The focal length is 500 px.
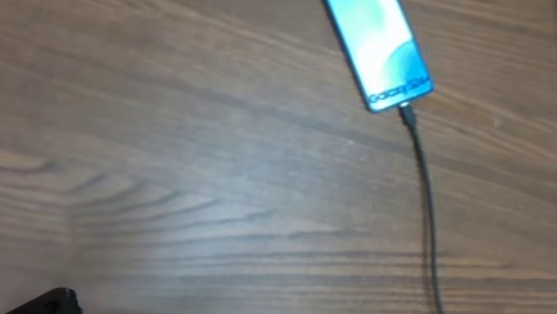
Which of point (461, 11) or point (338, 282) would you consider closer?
point (338, 282)

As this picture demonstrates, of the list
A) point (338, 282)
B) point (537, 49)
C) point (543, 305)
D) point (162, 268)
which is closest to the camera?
point (162, 268)

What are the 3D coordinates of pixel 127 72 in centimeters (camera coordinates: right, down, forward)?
(-12.6, -7.1, 43.0)

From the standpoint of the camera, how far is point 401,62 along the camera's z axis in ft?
1.579

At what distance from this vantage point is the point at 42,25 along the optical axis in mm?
420

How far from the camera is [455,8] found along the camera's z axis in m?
0.515

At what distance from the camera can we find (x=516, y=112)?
1.687ft

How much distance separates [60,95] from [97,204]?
93 millimetres

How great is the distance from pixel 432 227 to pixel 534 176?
0.456ft

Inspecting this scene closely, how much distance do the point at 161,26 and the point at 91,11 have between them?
5.8 centimetres

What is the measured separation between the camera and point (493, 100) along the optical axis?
0.510m

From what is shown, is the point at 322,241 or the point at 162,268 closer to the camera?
the point at 162,268

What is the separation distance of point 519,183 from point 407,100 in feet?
0.502

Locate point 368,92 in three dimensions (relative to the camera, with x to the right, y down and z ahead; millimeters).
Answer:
(86, -62, 470)

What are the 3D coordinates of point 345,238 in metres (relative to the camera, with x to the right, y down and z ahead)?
(0.061, 0.074, 0.452)

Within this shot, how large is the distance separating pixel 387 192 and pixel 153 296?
0.736 feet

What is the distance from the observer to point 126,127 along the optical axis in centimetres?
42.4

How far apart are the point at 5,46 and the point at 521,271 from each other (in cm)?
51.2

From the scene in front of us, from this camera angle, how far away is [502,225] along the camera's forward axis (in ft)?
1.609

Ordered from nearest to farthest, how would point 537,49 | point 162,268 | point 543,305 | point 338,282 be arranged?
point 162,268, point 338,282, point 543,305, point 537,49

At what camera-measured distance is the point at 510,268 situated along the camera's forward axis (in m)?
0.486

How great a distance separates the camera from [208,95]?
442 millimetres
